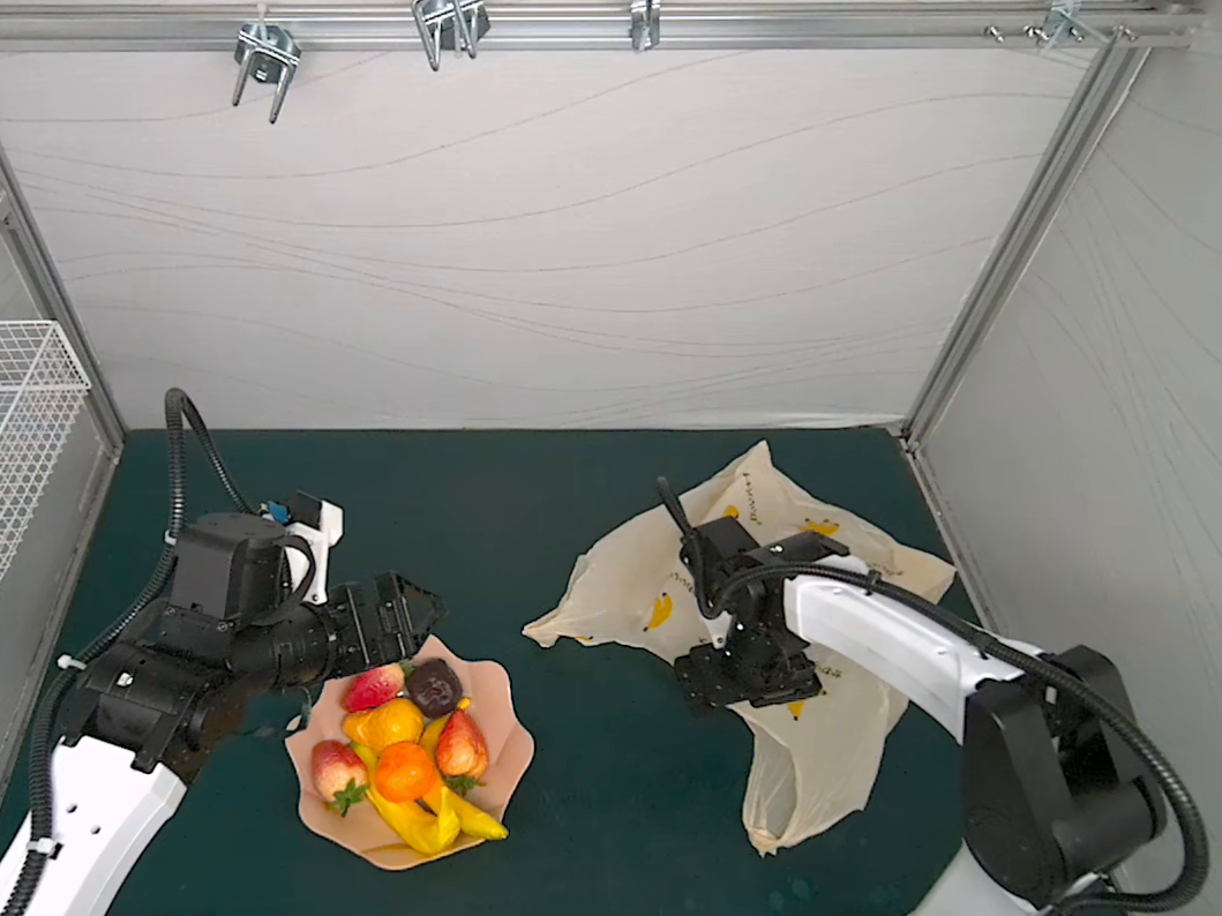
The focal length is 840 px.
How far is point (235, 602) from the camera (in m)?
0.541
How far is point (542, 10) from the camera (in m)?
0.813
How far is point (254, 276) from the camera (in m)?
1.064
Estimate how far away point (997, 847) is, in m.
0.502
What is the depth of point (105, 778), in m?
0.458
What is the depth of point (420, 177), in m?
0.961
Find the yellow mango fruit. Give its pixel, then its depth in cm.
(397, 722), 87.9 cm
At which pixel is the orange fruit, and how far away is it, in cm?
(404, 772), 83.0 cm
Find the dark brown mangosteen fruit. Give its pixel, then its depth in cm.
(435, 688), 89.6 cm
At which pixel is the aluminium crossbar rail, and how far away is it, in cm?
(508, 23), 80.8 cm
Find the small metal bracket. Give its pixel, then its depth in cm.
(645, 23), 80.1 cm
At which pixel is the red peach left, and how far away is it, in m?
(339, 773), 0.839 m
